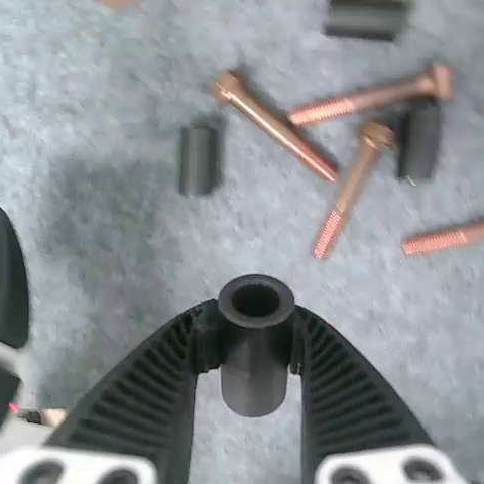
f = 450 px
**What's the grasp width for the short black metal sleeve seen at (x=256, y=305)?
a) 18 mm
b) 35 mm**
a) 18 mm

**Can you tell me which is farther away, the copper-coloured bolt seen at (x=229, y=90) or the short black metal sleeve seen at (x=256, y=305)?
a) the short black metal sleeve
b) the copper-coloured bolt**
b) the copper-coloured bolt

